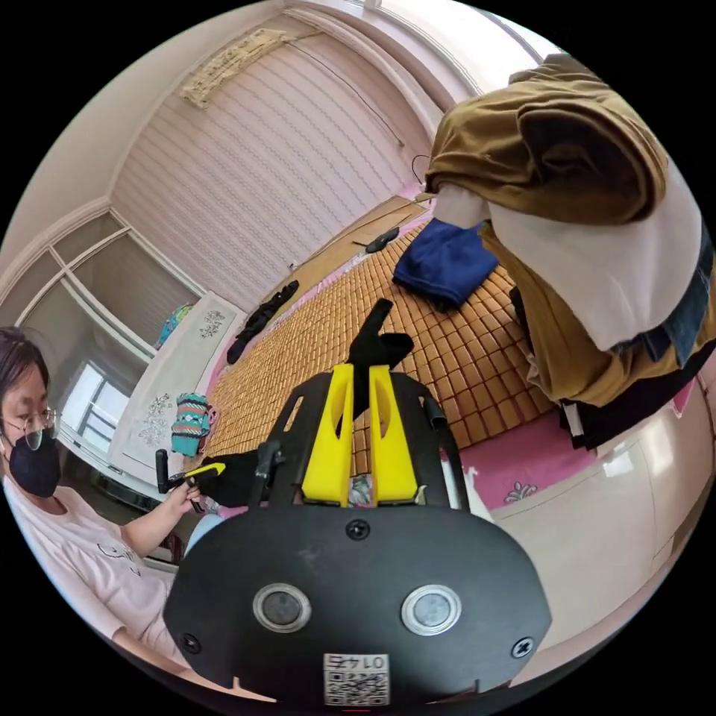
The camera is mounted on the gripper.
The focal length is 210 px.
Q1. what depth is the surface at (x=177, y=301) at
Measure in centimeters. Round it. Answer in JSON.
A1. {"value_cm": 186}

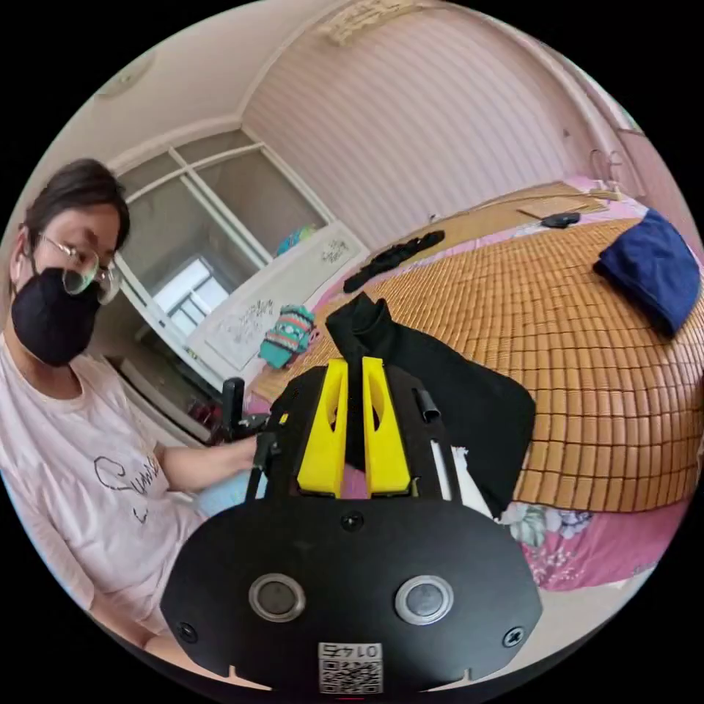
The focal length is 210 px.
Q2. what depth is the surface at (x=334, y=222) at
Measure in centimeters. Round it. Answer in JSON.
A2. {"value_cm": 201}

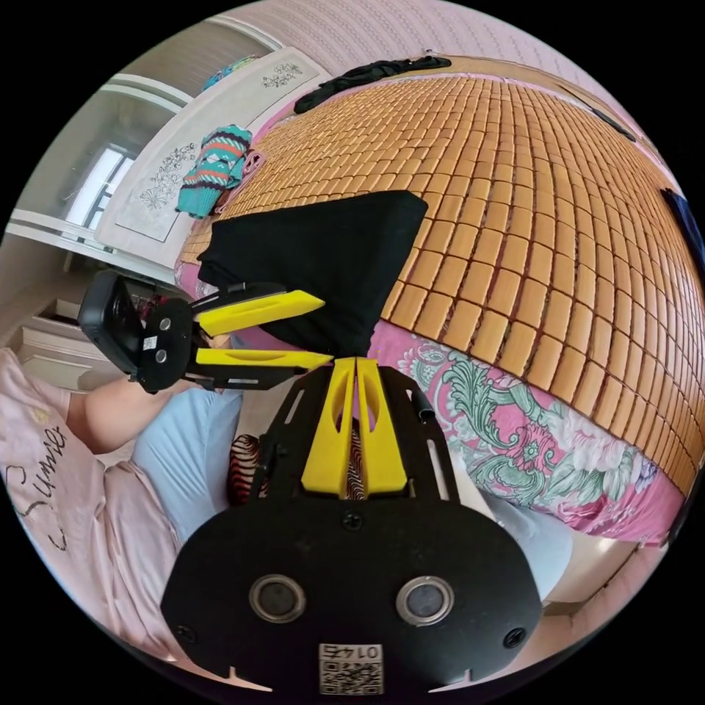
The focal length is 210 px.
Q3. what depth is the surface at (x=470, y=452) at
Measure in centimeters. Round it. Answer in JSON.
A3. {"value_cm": 16}

